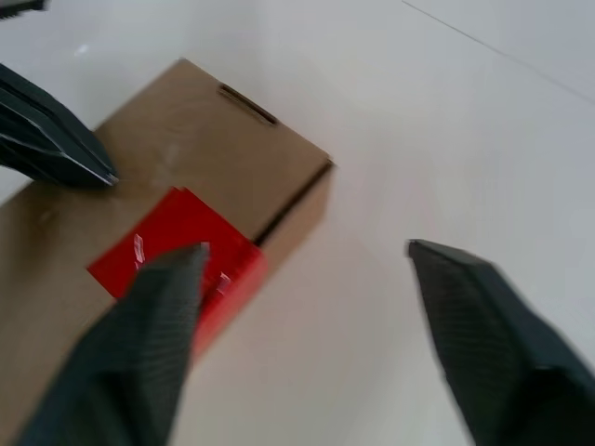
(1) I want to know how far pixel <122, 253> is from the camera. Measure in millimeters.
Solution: roughly 136 millimeters
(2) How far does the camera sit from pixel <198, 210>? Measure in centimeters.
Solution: roughly 14.1 centimeters
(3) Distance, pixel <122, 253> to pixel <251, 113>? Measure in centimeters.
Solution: roughly 7.8 centimeters
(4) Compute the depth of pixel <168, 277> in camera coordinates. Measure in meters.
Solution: roughly 0.073 meters
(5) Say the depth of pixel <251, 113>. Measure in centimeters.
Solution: roughly 15.9 centimeters
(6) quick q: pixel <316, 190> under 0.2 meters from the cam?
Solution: yes
